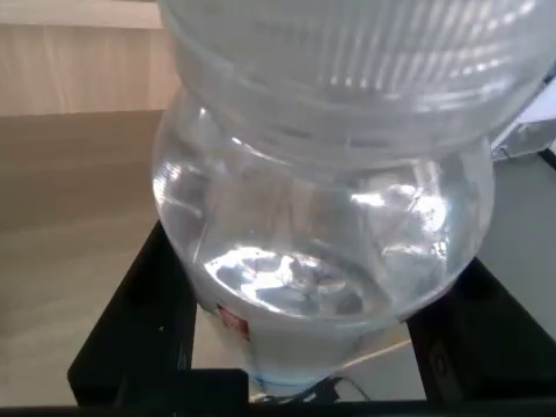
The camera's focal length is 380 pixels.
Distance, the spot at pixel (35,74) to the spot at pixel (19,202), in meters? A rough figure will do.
roughly 0.18m
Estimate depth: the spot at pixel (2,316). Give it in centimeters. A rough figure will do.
roughly 39cm
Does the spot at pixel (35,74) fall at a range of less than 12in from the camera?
no
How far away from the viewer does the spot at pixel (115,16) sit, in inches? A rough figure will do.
roughly 13in
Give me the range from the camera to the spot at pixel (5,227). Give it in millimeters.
roughly 439mm
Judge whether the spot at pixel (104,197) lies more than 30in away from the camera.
no
